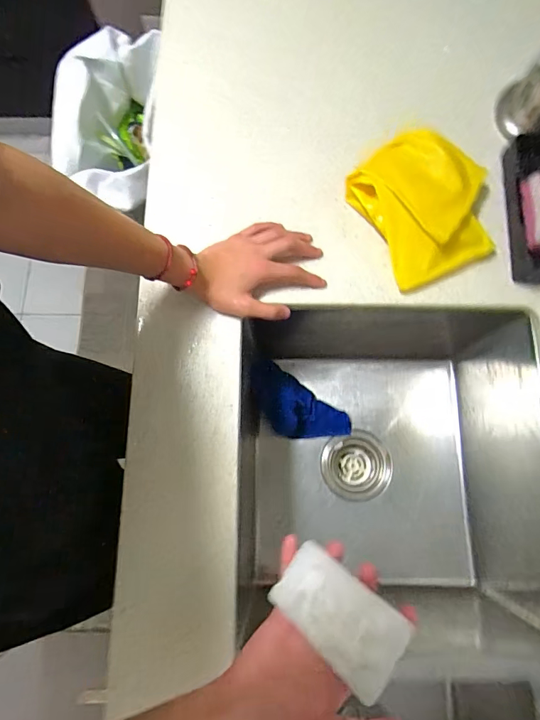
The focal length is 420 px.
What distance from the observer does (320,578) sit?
332 millimetres

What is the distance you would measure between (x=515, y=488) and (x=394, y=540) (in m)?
0.189

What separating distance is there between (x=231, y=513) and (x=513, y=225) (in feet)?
1.587

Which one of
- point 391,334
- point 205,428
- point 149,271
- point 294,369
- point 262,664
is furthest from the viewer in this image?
point 294,369

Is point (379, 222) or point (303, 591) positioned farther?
point (379, 222)

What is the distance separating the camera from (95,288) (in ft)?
4.469

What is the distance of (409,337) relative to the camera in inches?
24.72

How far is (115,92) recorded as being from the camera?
71.0 centimetres

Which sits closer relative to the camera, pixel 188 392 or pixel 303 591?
pixel 303 591

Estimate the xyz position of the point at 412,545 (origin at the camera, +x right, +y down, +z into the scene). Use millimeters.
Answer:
(215, 280, 640)

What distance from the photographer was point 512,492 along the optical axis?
608 mm

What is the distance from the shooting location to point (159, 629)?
416 mm

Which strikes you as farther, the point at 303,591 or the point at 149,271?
the point at 149,271

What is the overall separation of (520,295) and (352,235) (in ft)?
0.693

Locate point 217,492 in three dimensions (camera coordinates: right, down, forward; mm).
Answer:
(-57, 143, 455)

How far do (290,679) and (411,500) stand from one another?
0.411 meters

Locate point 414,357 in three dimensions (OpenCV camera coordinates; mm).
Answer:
(241, -5, 707)

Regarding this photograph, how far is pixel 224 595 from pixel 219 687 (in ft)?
0.396

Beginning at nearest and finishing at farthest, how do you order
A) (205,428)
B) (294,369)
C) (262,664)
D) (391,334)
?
(262,664)
(205,428)
(391,334)
(294,369)

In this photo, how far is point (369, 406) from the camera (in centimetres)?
68.5

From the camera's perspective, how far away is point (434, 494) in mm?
658

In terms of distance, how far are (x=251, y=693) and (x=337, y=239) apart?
0.457 m

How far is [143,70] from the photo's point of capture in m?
0.684
